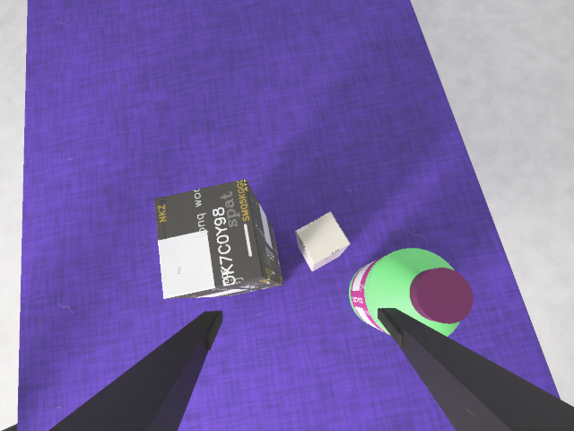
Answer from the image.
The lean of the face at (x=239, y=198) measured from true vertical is 90°.
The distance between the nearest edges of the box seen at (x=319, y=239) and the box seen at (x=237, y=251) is 2.3 cm.
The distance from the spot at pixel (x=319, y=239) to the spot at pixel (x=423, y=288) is 9.1 cm.
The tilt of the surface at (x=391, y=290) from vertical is 33°.
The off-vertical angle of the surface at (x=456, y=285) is 90°.
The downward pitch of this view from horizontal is 75°.
